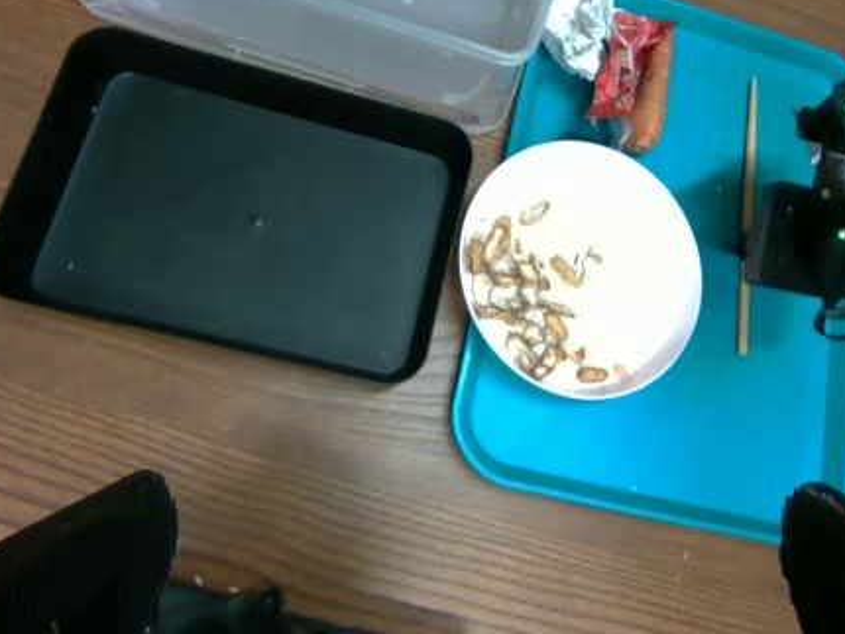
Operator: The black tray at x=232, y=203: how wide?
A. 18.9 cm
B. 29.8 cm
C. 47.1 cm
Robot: A. 18.9 cm
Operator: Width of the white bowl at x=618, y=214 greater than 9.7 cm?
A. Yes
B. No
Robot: A. Yes
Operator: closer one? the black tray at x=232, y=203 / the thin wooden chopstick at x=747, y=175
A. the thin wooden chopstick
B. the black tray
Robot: B. the black tray
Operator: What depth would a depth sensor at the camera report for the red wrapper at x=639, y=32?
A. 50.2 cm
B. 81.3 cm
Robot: A. 50.2 cm
